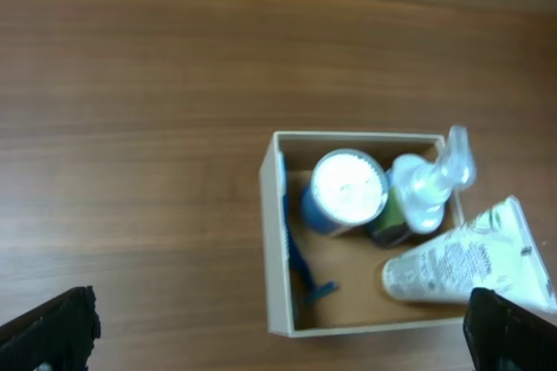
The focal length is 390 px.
| the box located at <357, 310> sideways distance from gripper (cm; count left as positive) | -8.3 |
| the box located at <357, 310> along-axis offset from the gripper tips (cm) | 24.5 |
| the Pantene tube located at <484, 254> left/right of gripper | right |
| wrist-cam vertical offset from the gripper axis to the box located at <357, 310> (cm; positive means up) | -25.5 |
| fingertips to the Pantene tube located at <484, 254> along approach axis (cm) | 16.0 |
